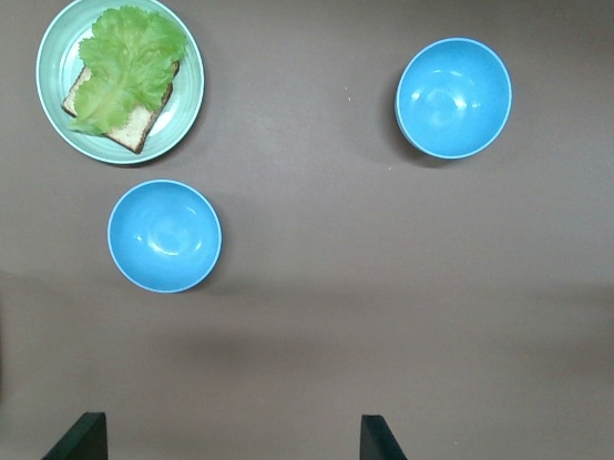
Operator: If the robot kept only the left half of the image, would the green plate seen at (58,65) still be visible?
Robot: yes
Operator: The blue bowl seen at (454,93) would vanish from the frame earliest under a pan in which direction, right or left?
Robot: left
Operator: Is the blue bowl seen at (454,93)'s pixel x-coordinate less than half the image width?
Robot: no
